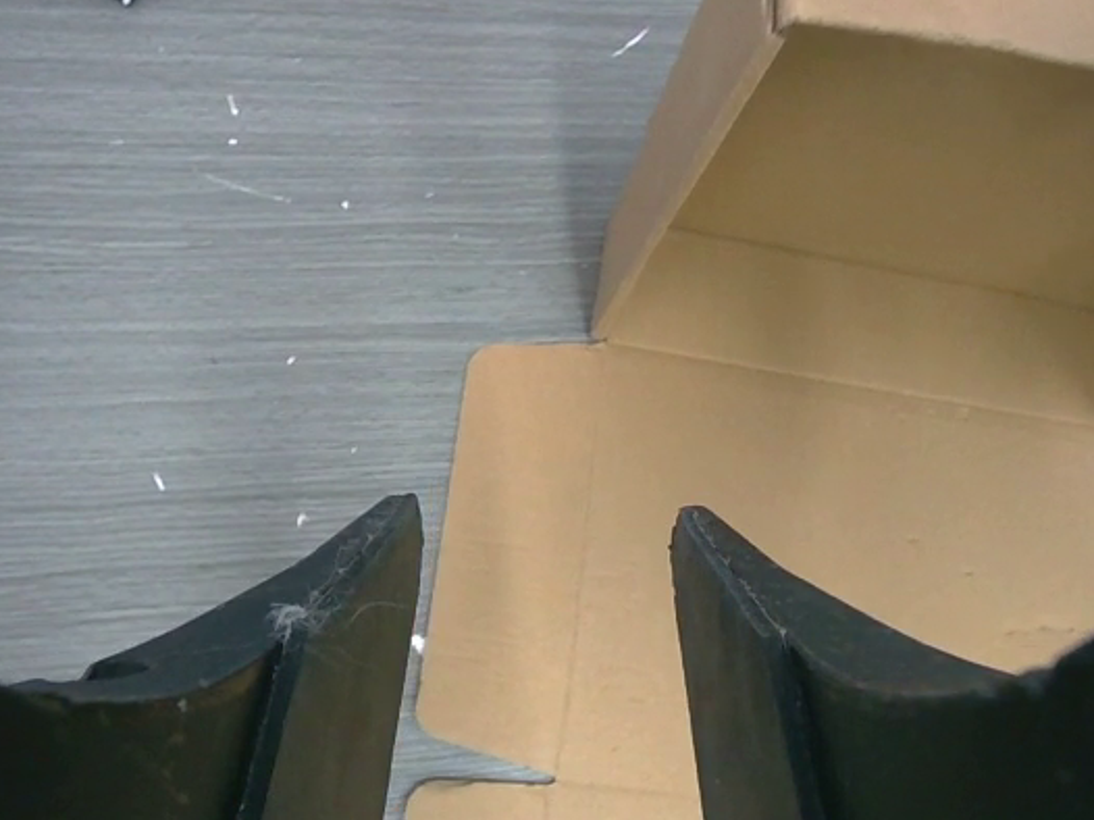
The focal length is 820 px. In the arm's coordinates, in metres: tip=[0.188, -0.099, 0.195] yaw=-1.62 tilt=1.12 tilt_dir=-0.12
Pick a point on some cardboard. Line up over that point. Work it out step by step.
Cardboard: at (912, 244)
Spot straight below the gripper: (470, 564)
Gap right in the picture ≈ 0.186 m
Gap up in the picture ≈ 0.139 m
Picture right, in the arm's axes = (cos(yaw), sin(yaw)) = (cos(-1.62), sin(-1.62)) = (-0.049, -0.999)
Picture up, in the arm's axes = (-sin(yaw), cos(yaw)) = (0.999, -0.049)
Move = gap right × picture right + gap up × picture up = 0.186 × (-0.049, -0.999) + 0.139 × (0.999, -0.049) = (0.130, -0.193) m
New position = tip + move = (0.188, -0.099) + (0.130, -0.193) = (0.318, -0.292) m
Distance to move = √(0.130² + (-0.193)²) = 0.233 m
Already lined up (within 0.02 m)? 0.233 ≥ 0.02, so no
